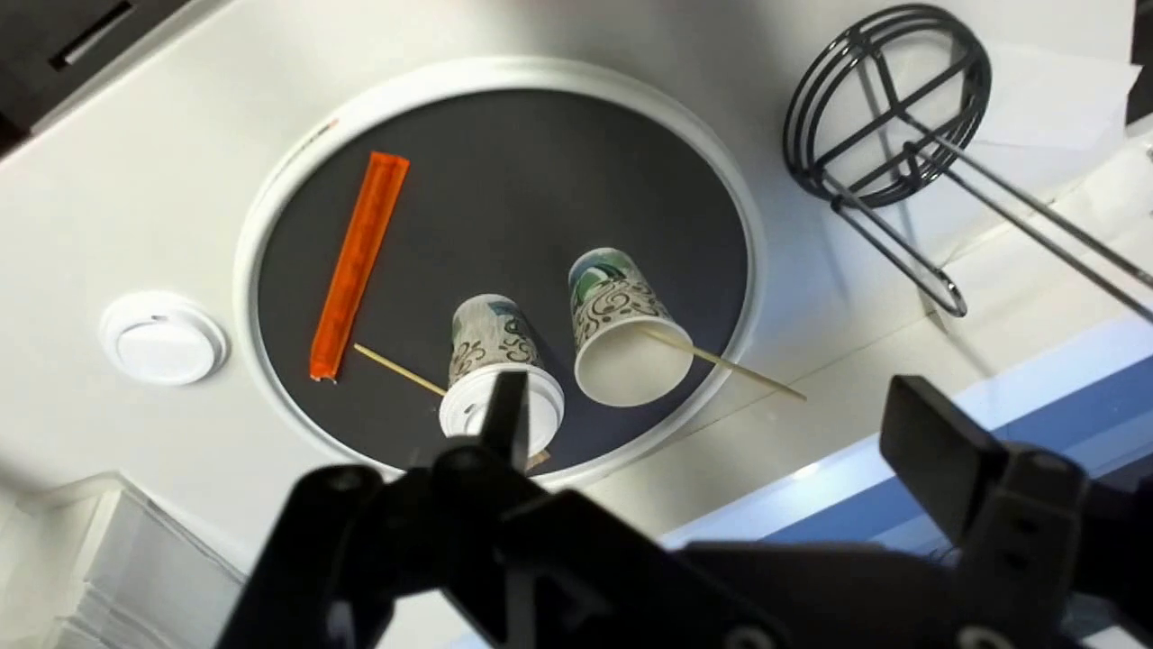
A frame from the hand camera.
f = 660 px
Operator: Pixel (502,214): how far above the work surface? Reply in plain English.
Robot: It's 15mm up.
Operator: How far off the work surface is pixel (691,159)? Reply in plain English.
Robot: Its height is 18mm.
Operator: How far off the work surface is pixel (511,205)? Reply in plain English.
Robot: Its height is 15mm.
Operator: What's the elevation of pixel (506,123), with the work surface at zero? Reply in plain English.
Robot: It's 17mm up.
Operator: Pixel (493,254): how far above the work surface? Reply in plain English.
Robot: It's 16mm up.
